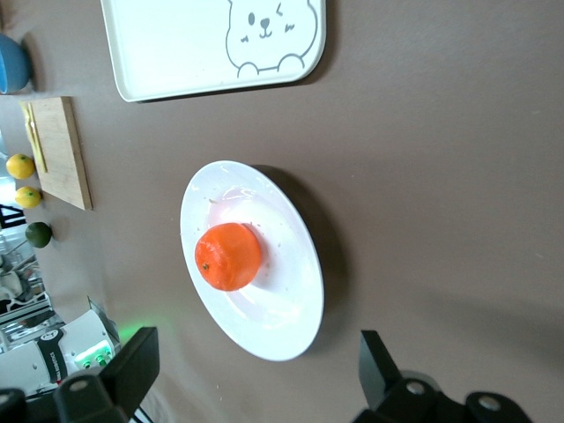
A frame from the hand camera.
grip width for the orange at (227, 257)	0.07 m
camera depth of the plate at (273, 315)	0.39 m
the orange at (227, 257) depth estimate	0.35 m
